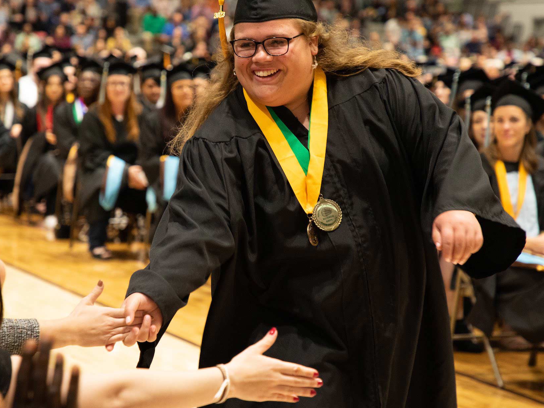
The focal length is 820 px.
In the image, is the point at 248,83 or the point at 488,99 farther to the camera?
the point at 488,99

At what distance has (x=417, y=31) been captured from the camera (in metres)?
21.1

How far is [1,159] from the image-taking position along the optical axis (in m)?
10.2

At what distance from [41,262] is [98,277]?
79 cm

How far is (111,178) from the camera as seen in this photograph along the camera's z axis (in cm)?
798

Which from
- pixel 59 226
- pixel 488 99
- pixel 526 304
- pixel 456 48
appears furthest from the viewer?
pixel 456 48

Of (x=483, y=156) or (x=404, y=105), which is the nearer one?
(x=404, y=105)

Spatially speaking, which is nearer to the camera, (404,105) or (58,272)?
(404,105)

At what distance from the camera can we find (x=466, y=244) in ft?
7.04

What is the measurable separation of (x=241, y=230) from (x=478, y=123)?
14.5 ft

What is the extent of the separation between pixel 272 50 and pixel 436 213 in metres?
0.68

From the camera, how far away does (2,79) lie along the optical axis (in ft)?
33.6

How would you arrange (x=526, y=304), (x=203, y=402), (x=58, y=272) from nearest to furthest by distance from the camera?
1. (x=203, y=402)
2. (x=526, y=304)
3. (x=58, y=272)

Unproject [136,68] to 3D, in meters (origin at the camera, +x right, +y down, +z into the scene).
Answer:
(-1.54, -1.53, 9.18)

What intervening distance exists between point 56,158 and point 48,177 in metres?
0.26

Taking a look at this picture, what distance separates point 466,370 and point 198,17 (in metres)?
13.6

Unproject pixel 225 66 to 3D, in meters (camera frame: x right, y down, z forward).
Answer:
(-0.15, -0.45, 2.65)

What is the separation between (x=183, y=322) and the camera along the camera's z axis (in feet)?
19.8

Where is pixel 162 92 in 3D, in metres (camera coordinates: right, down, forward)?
(-1.21, -1.24, 9.00)

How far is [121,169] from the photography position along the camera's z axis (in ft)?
26.3

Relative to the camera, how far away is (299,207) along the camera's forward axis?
7.77 ft

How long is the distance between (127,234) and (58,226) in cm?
92

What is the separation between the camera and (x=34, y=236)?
9187mm
